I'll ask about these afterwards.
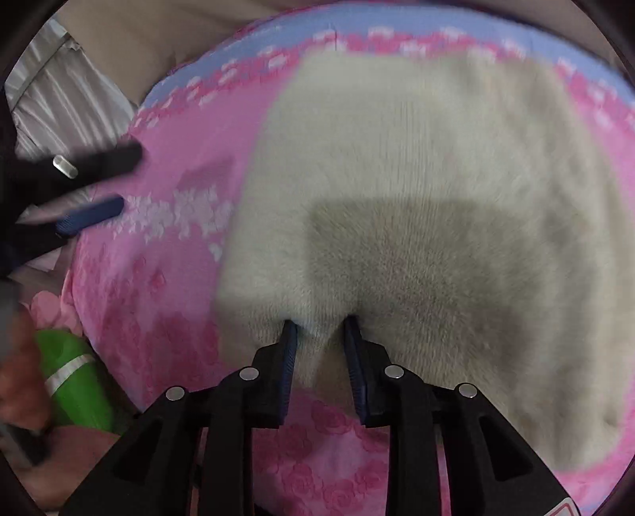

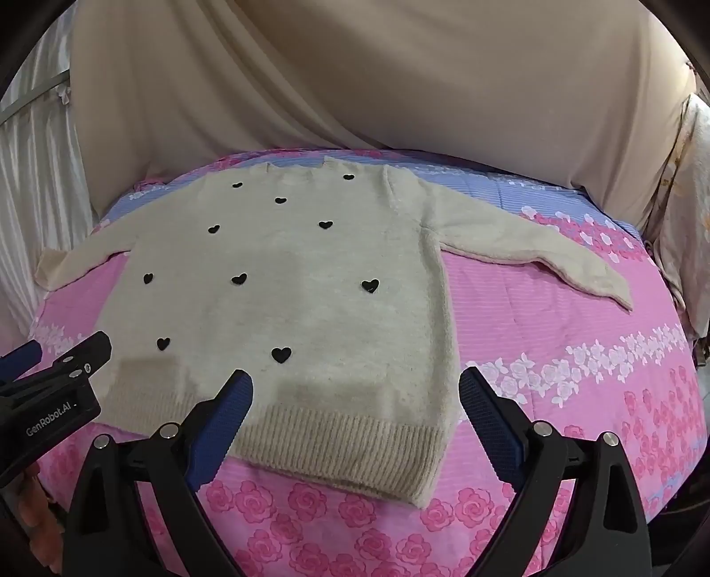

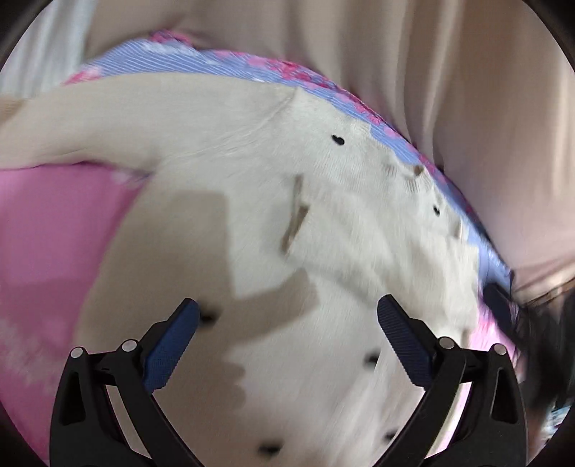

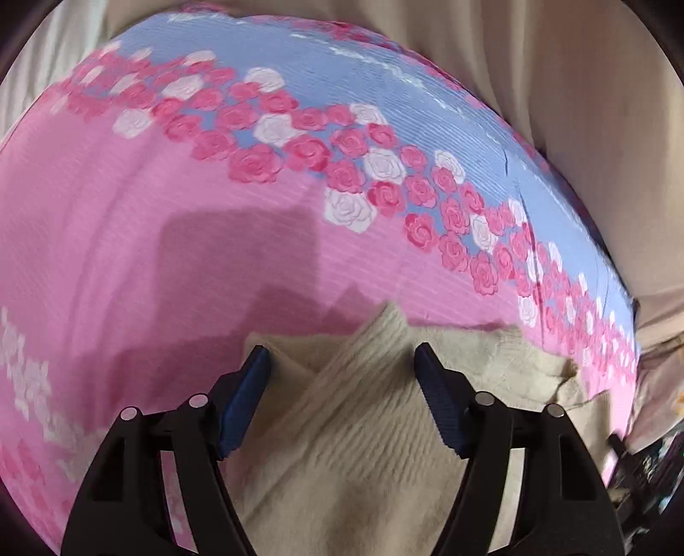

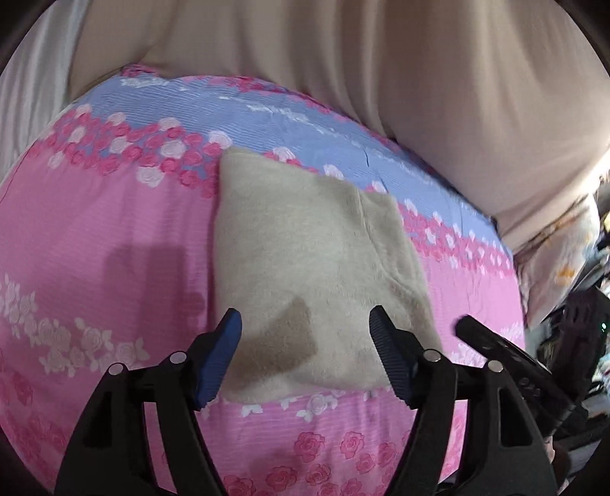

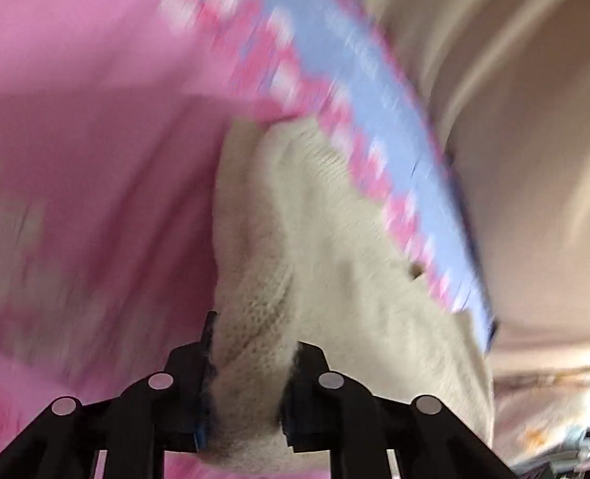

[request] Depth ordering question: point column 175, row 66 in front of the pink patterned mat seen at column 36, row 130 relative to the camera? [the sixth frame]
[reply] no
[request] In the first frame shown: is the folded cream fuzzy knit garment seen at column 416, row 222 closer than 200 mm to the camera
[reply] yes
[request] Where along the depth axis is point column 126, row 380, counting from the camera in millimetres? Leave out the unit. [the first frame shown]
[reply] 191
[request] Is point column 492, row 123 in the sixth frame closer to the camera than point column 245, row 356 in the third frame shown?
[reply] no
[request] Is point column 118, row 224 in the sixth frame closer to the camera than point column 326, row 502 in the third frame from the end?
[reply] no
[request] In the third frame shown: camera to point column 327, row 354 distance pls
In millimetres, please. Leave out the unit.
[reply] 154
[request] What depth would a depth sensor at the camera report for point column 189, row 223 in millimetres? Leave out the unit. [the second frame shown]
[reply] 401
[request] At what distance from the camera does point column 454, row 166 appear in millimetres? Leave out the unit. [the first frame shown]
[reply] 125
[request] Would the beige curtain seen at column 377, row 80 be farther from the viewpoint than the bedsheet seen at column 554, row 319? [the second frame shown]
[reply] yes
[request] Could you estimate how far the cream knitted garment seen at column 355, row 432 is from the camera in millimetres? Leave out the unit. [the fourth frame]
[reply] 120
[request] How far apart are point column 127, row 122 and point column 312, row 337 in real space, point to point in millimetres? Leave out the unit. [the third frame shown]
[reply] 246
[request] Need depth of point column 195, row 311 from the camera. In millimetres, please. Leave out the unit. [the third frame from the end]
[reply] 119
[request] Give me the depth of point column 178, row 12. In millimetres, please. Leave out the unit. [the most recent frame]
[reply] 187
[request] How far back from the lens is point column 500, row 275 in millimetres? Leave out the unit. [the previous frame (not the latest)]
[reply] 593
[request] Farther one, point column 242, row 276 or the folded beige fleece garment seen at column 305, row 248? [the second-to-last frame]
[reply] folded beige fleece garment seen at column 305, row 248
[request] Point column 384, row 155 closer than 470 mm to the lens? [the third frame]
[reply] yes
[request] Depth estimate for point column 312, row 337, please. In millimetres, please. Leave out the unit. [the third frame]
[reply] 154
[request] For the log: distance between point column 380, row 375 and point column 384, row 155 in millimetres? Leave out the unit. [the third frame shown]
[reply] 267
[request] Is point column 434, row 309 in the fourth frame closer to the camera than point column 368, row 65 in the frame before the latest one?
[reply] yes
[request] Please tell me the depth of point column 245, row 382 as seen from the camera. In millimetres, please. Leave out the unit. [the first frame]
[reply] 73
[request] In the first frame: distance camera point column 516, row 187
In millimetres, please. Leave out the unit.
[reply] 112
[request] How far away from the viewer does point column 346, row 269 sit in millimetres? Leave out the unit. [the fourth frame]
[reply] 155
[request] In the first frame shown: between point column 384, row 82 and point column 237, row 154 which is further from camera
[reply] point column 237, row 154
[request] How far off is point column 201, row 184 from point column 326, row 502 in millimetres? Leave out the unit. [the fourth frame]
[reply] 200
